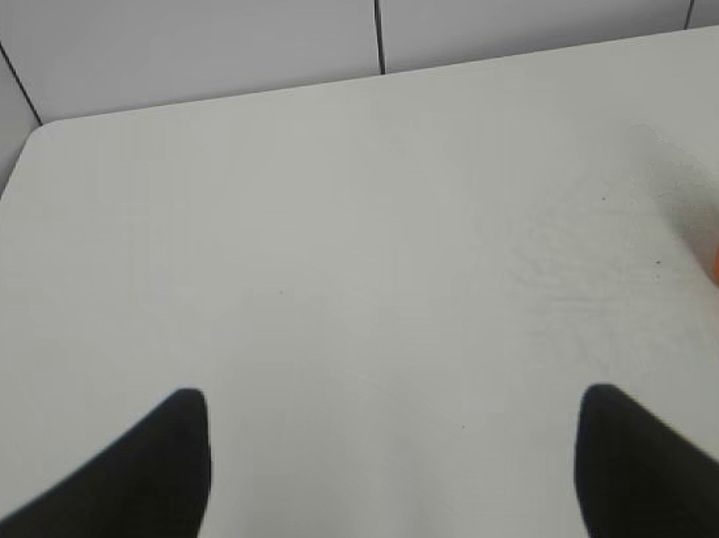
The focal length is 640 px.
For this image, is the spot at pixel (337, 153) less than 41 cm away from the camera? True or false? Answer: false
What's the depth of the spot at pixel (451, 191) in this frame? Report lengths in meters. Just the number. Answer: 0.574
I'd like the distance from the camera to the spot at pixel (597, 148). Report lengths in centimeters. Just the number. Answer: 59.4
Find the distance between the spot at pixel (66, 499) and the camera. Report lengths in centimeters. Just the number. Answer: 8.2
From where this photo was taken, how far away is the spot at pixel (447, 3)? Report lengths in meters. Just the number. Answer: 0.703
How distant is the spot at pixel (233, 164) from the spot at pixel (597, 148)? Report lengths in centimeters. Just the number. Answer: 35.3
